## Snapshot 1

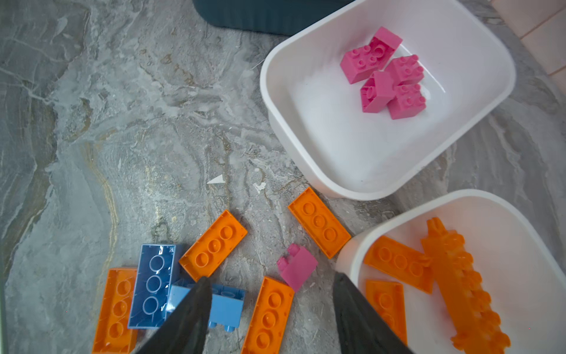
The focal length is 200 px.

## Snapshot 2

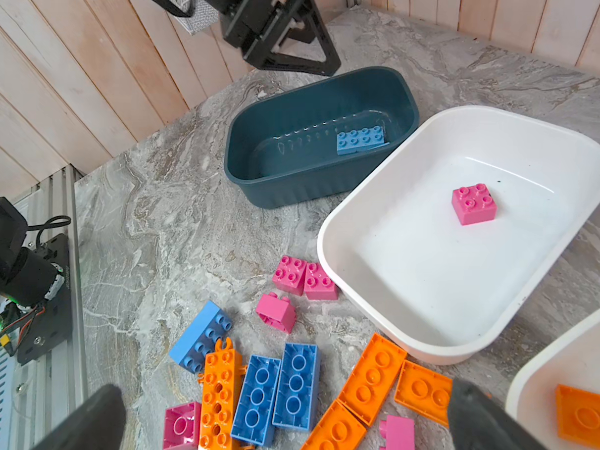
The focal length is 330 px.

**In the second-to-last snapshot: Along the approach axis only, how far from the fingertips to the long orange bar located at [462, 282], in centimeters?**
Approximately 5.6 centimetres.

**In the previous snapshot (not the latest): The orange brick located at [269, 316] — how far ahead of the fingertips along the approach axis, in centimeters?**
Roughly 4.8 centimetres.

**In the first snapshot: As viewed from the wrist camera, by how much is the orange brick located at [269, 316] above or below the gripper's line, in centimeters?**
10.9 centimetres down in the tool frame.

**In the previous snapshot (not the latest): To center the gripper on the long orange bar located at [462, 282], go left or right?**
Right, judging by the image.

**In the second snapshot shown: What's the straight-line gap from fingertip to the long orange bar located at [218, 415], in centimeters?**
Around 23.8 centimetres, I'd say.

